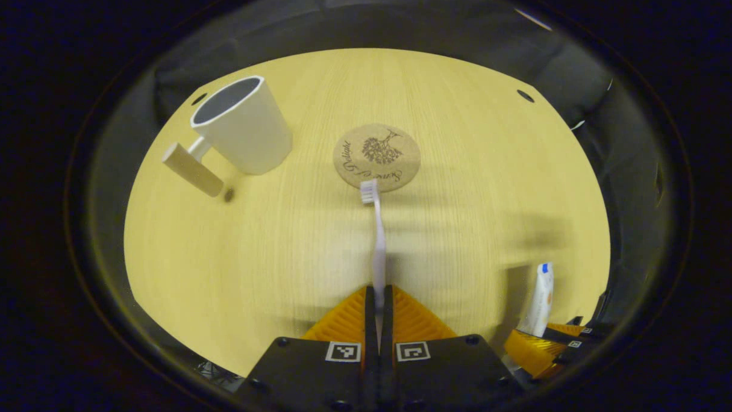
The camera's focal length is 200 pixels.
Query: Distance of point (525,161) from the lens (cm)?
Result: Point (525,161) sits about 20.2 cm away.
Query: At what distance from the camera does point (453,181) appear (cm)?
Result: Estimated at 18.8 cm.
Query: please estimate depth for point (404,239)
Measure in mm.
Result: I'd say 168 mm.
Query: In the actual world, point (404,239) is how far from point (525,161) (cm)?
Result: Just about 22.8 cm.
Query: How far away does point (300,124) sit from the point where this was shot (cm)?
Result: 22.1 cm from the camera.
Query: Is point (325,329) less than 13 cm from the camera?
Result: yes
